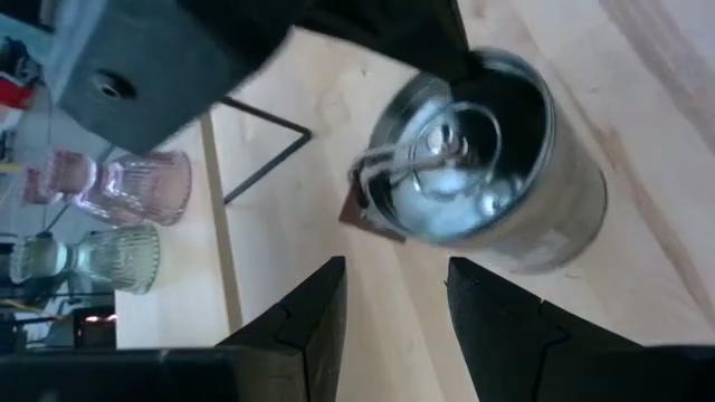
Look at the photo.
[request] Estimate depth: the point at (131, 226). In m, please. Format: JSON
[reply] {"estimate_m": 0.353}
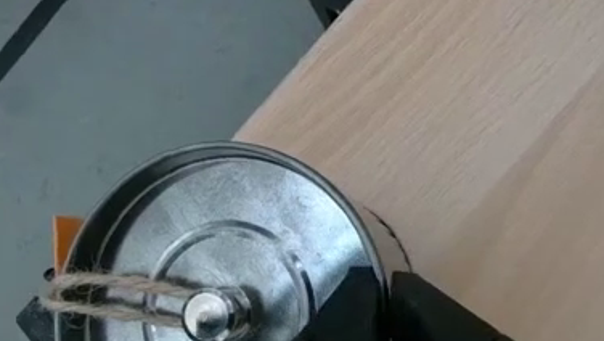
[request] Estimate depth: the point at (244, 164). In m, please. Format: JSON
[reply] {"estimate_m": 0.117}
